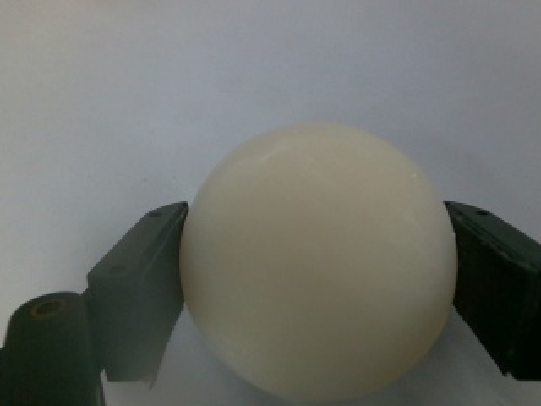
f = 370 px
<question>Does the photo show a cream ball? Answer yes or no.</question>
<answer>yes</answer>
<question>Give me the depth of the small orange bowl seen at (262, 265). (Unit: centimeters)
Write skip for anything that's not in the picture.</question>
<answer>skip</answer>
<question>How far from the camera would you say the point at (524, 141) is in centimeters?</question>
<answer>The depth of the point at (524, 141) is 11.0 centimeters.</answer>
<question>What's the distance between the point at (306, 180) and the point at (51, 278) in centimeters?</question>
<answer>The point at (51, 278) lies at a distance from the point at (306, 180) of about 10.9 centimeters.</answer>
